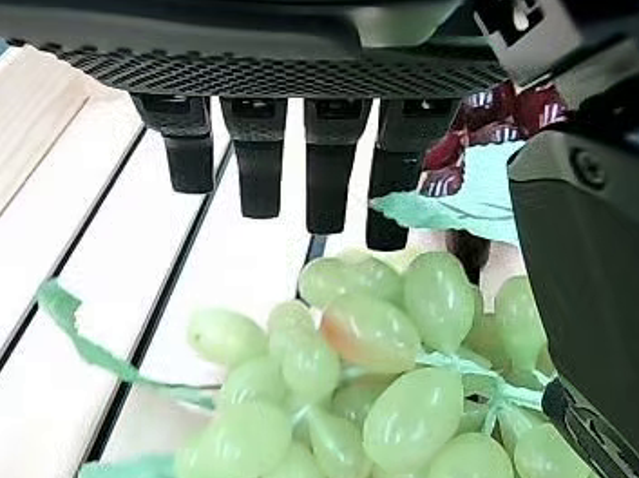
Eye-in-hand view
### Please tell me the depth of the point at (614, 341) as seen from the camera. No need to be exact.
About 0.07 m

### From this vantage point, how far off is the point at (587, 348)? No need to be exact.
About 0.08 m

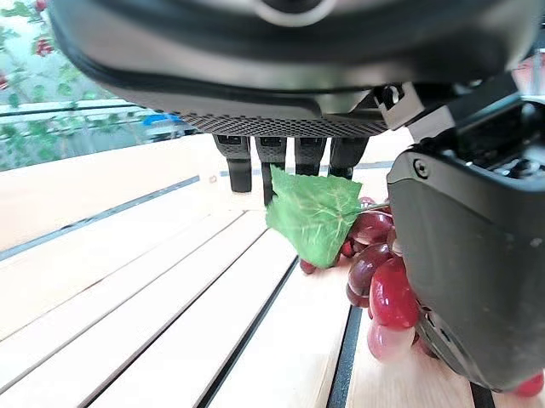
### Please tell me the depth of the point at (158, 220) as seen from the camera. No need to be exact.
About 0.37 m

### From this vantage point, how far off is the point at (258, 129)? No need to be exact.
About 0.08 m

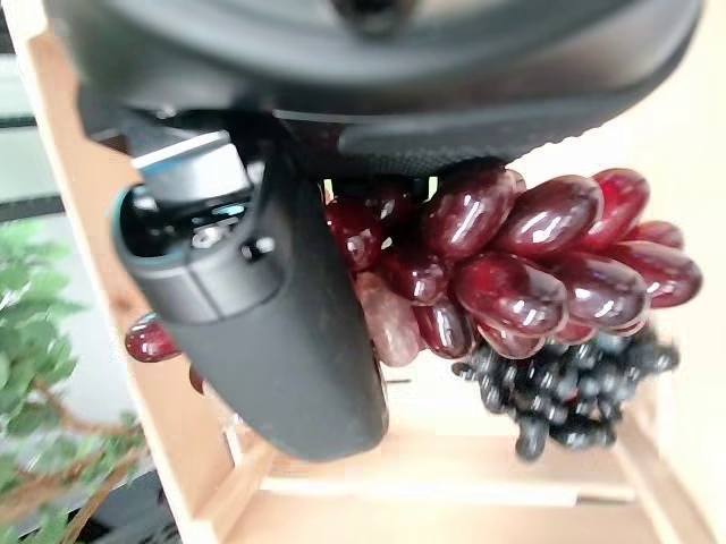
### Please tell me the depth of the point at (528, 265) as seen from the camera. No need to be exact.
About 0.08 m

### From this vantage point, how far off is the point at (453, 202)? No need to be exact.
About 0.08 m

